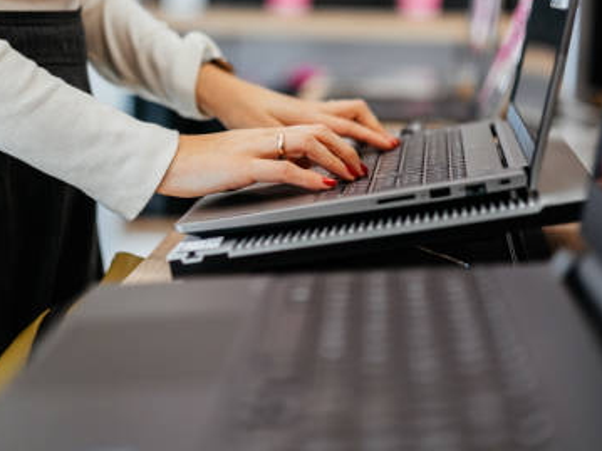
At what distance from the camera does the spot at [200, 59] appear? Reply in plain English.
The depth of the spot at [200, 59] is 982 mm.
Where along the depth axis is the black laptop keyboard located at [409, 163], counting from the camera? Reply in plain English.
The depth of the black laptop keyboard located at [409, 163] is 841 mm.
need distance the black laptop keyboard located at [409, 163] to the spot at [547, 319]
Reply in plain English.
The vector from the black laptop keyboard located at [409, 163] to the spot at [547, 319] has a length of 286 mm.
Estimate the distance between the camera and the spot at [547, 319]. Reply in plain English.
The z-distance from the camera to the spot at [547, 319] is 563 mm.
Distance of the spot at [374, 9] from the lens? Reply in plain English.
The estimated depth of the spot at [374, 9] from the camera is 2444 mm.
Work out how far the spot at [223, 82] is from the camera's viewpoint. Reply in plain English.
Judging by eye, the spot at [223, 82] is 975 mm from the camera.
